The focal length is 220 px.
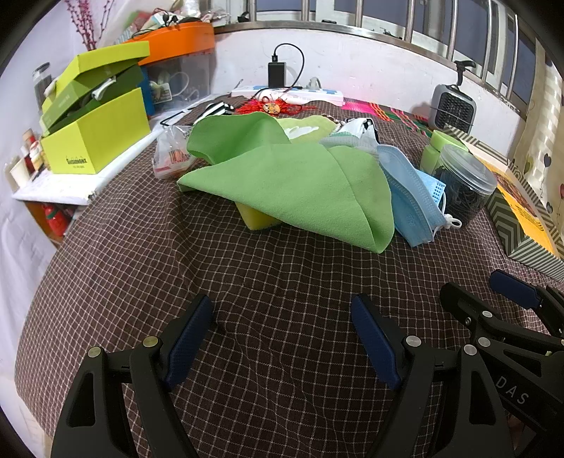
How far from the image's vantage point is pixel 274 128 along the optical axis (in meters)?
0.133

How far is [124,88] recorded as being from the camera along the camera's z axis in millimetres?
229

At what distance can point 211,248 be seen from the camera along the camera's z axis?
14.2 cm

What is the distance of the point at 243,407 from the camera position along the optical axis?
0.263 feet

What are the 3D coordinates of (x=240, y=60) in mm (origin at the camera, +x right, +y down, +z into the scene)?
(-112, -490, 440)

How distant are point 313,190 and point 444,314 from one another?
119 mm

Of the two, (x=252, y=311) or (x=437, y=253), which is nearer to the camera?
(x=252, y=311)

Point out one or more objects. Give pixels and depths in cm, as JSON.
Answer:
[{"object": "orange-lidded bin", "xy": [176, 70], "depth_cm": 34.3}, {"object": "yellow sponge", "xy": [255, 218], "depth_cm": 14.0}, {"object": "green cloth", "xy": [300, 186], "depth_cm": 11.1}]

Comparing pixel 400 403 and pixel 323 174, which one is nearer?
pixel 400 403

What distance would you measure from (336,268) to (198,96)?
22.40 inches

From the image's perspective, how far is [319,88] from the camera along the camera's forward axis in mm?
428

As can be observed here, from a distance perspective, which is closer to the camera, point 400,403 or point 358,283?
point 400,403

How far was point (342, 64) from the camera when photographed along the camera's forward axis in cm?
41.3

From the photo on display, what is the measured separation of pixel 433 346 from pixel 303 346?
3.18 inches

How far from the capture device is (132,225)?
15.6 cm

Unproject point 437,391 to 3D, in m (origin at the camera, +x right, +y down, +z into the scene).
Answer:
(0.089, 0.087, 0.075)

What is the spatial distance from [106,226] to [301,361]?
0.625 feet

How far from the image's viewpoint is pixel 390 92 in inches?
17.17
